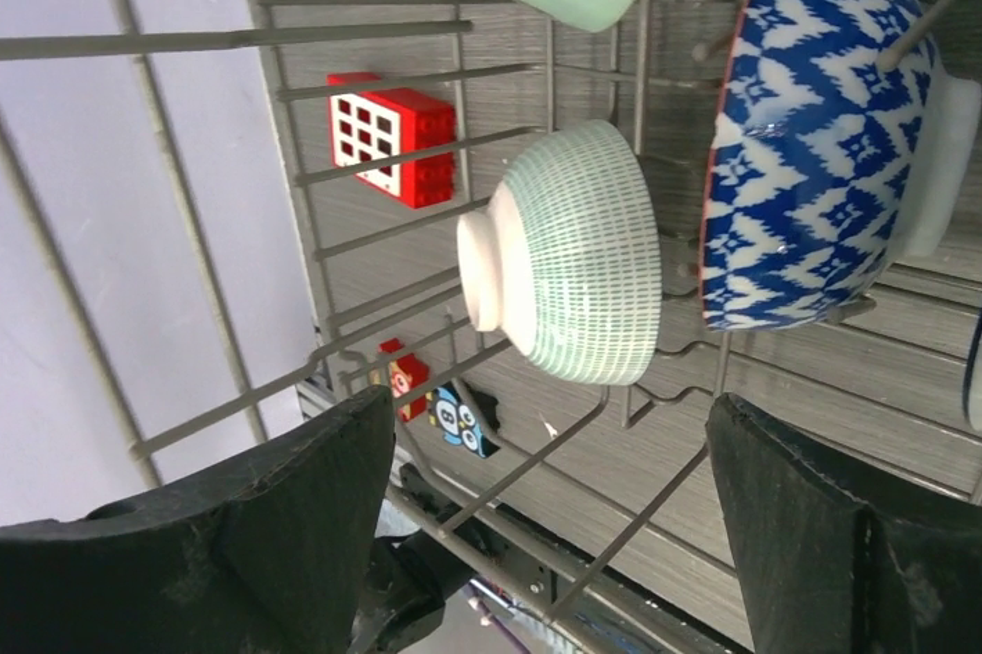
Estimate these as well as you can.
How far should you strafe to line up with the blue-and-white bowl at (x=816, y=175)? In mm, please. 61 mm to the right
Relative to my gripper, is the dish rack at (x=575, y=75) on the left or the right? right
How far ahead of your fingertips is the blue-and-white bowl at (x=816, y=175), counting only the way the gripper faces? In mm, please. 32 mm
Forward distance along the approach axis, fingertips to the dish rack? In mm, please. 220 mm
